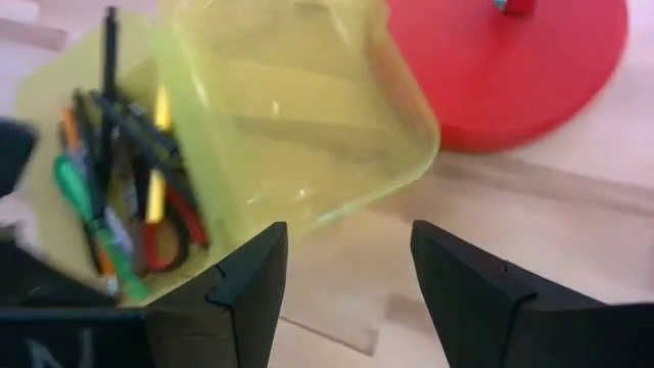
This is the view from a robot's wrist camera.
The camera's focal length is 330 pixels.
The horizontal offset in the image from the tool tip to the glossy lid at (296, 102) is 0.033 m left.
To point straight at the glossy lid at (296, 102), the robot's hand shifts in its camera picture up.
